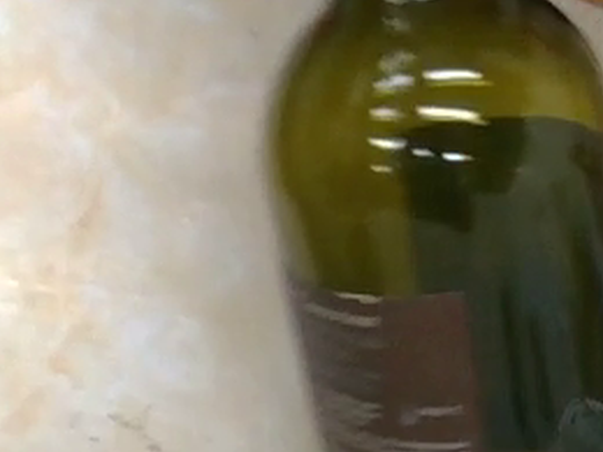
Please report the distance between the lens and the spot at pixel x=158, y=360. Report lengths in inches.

11.9 inches

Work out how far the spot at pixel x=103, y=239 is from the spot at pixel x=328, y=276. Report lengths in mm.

124 millimetres

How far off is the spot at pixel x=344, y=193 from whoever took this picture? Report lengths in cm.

19.3 centimetres

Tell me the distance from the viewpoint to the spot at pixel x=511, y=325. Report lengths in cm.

19.3 centimetres

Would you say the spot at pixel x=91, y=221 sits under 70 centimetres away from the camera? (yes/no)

yes

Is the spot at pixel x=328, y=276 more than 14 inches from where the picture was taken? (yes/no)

no

